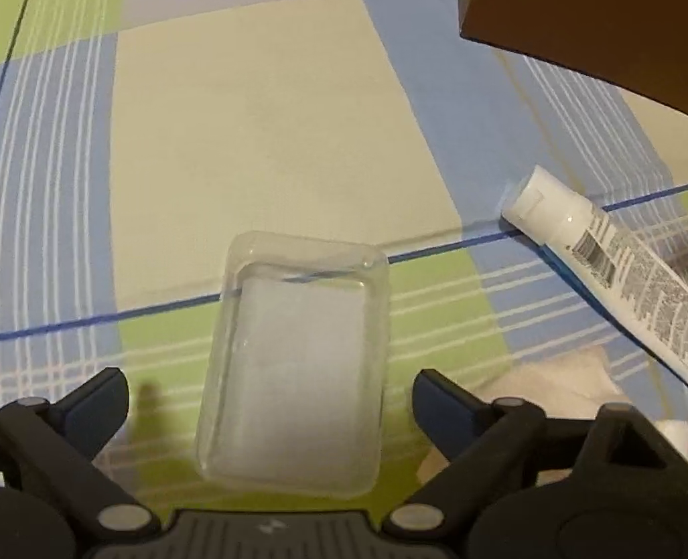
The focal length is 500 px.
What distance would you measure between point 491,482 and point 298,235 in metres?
0.143

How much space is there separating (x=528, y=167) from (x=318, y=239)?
0.110 meters

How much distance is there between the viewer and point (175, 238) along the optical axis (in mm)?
194

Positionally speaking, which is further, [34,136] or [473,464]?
[34,136]

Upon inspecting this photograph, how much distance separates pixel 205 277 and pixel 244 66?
0.116m

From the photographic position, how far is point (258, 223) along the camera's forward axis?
0.201 meters

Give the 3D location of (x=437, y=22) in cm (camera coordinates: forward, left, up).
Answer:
(26.3, -5.9, 14.8)

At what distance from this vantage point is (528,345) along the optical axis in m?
0.192

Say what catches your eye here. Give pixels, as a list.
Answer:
- clear plastic tray (295, 364)

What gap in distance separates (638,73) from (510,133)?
111 mm

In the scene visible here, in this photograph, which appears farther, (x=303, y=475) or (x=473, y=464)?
(x=303, y=475)

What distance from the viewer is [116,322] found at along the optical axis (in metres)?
0.178

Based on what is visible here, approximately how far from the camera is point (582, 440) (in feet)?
0.299

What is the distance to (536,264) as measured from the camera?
207 mm

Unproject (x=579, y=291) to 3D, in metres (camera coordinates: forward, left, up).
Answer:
(0.204, -0.105, -0.006)

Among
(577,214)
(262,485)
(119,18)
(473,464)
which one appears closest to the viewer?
(473,464)

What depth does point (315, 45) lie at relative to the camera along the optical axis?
0.245 meters

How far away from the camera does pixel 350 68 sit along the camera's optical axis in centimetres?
24.0
